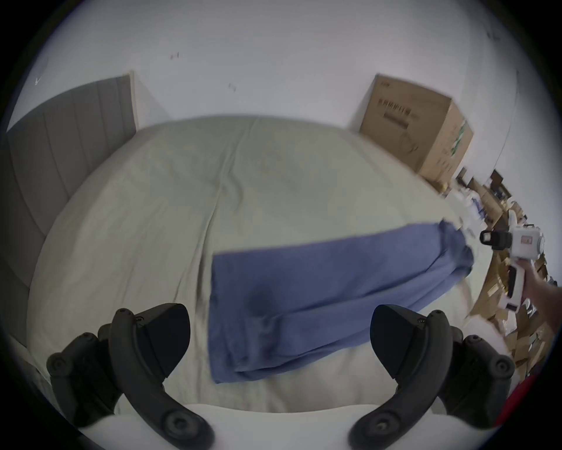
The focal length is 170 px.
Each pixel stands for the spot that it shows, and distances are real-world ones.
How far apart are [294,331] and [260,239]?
13.4cm

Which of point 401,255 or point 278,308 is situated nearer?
point 278,308

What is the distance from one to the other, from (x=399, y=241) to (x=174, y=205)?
0.441 metres

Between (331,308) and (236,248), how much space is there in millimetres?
149

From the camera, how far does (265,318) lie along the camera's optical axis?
170 mm

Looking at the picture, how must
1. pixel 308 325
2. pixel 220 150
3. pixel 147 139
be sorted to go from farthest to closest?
pixel 147 139
pixel 220 150
pixel 308 325

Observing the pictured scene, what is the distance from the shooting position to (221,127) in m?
0.592

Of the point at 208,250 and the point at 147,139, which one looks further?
the point at 147,139

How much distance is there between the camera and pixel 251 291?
18.8 centimetres

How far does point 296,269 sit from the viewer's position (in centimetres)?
21.7

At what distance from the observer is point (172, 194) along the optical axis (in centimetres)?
27.4

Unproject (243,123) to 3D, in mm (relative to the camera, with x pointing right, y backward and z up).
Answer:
(-173, -666, 476)

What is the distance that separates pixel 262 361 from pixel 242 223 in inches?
7.61

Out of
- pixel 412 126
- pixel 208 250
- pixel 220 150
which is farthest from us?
pixel 412 126

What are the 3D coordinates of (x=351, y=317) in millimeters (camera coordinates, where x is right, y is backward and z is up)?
(89, -179, -117)

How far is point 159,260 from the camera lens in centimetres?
18.5

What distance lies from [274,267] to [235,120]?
0.787 metres

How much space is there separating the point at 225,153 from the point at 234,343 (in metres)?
0.434

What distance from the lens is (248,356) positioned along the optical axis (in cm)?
13.7

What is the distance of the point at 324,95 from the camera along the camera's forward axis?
0.818 metres

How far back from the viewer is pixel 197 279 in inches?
7.19

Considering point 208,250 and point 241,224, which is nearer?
point 208,250

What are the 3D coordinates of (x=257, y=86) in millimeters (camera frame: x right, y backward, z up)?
(-133, -711, 778)
